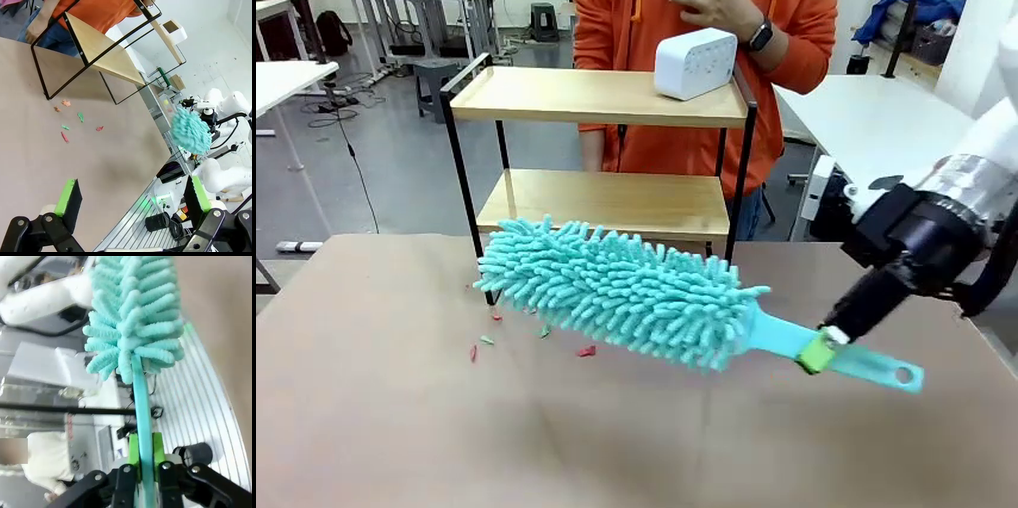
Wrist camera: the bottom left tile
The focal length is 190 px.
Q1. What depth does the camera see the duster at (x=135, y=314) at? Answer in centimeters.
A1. ~12.0 cm.

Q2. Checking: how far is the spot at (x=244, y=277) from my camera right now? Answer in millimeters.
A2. ~279 mm.

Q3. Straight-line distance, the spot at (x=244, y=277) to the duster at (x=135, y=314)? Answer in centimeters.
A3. ~32.0 cm.

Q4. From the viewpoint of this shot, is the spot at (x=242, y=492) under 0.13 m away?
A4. Yes.

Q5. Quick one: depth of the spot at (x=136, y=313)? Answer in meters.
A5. ~0.120 m.

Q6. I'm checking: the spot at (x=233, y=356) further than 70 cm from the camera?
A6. No.

